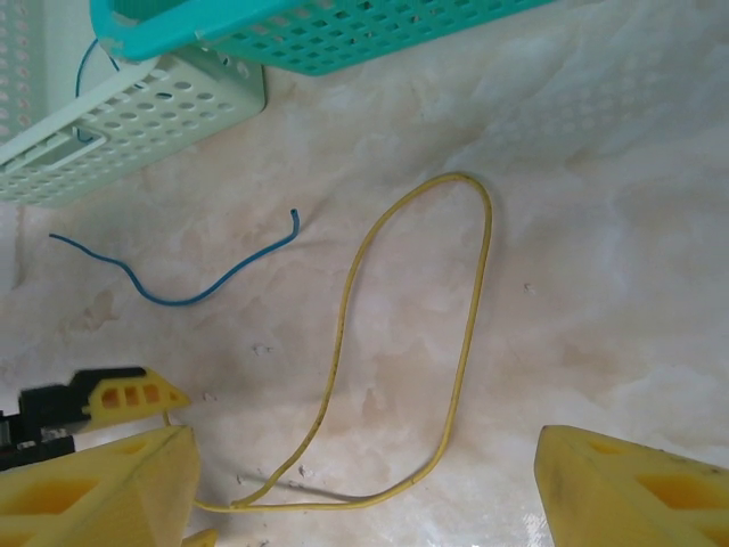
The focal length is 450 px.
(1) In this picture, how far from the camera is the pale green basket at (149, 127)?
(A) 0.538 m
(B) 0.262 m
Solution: B
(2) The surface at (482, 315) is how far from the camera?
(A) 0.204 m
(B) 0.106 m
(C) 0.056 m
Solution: A
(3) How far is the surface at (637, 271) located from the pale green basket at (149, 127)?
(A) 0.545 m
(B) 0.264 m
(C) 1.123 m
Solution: B
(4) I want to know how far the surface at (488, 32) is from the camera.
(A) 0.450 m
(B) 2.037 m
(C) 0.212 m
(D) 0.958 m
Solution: C
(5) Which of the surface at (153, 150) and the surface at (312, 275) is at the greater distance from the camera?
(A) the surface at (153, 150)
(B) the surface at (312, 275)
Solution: A
